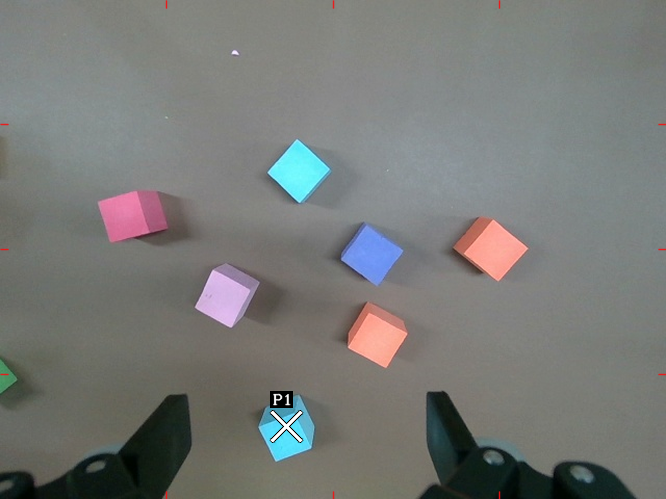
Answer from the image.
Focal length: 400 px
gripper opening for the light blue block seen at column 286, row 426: 76 millimetres
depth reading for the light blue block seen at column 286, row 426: 582 millimetres
